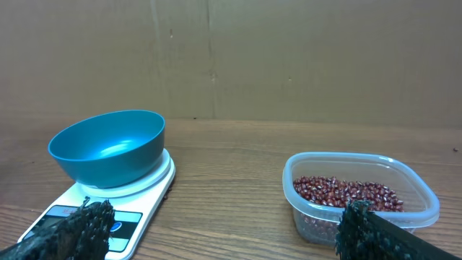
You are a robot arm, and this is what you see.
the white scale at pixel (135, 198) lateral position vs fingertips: 13.8 cm left
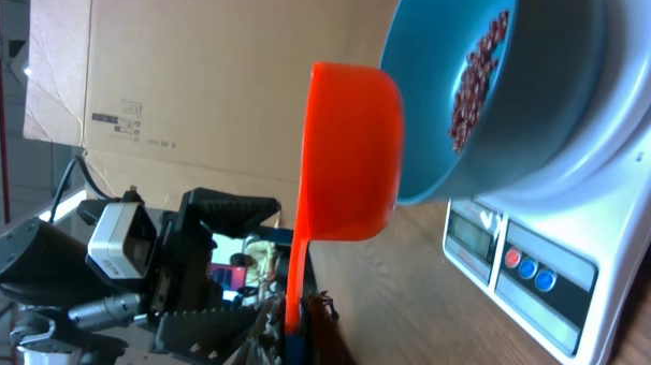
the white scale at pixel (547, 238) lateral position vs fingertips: 14.0 cm right
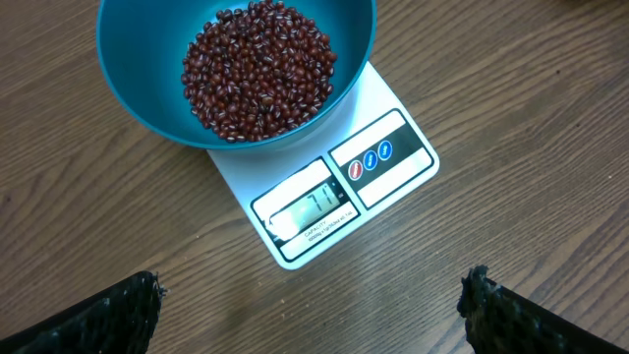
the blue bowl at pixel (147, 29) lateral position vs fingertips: 11.7 cm left
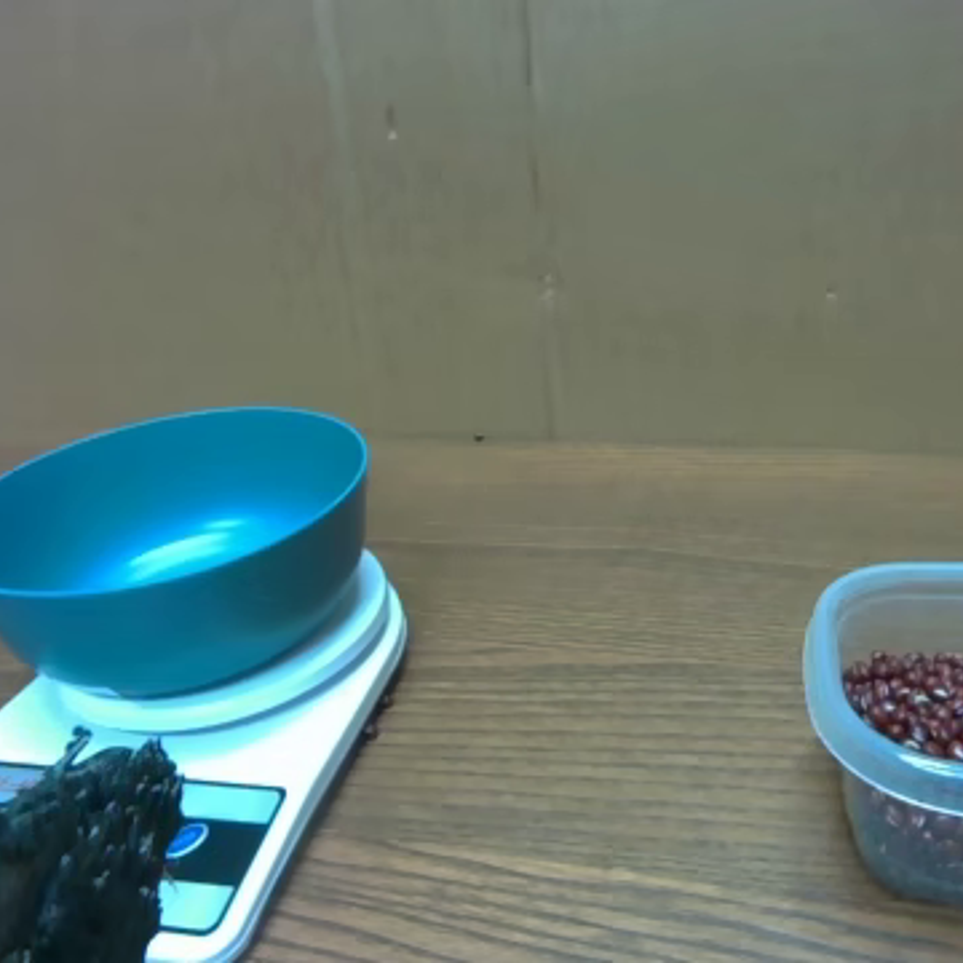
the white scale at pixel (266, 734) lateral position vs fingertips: 13.6 cm left
